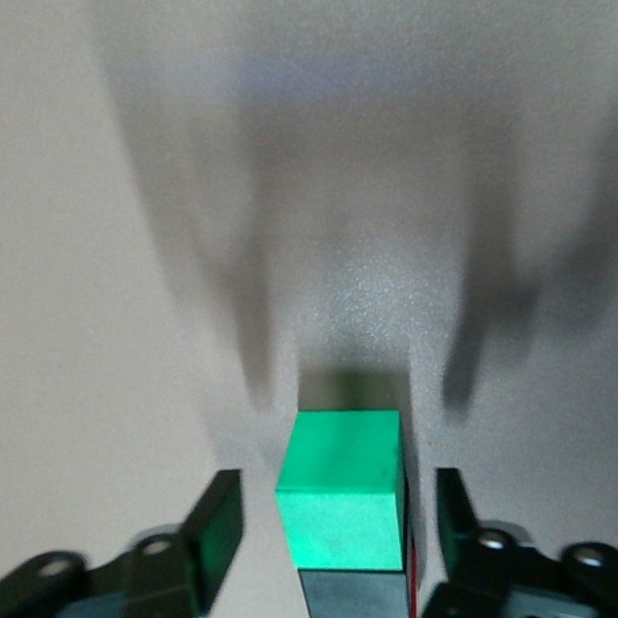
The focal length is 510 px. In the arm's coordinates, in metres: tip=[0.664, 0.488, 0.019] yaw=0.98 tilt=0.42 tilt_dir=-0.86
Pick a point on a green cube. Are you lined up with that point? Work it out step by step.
Green cube: pixel (340, 482)
Where the gripper would land: (338, 489)
Gap right in the image ~ 0.003 m
Gap up in the image ~ 0.015 m
Image right, in the arm's axes = (cos(yaw), sin(yaw)) = (cos(0.98), sin(0.98)) = (0.557, 0.830)
Image up, in the arm's axes = (-sin(yaw), cos(yaw)) = (-0.830, 0.557)
Move = gap right * image right + gap up * image up = 0.003 * (0.557, 0.830) + 0.015 * (-0.830, 0.557) = (-0.011, 0.011) m
New position = tip + move = (0.664, 0.488) + (-0.011, 0.011) = (0.653, 0.499) m
Length of the move = sqrt((-0.011)**2 + 0.011**2) = 0.016 m
Lined up (within 0.02 m)? 0.016 < 0.02, so yes
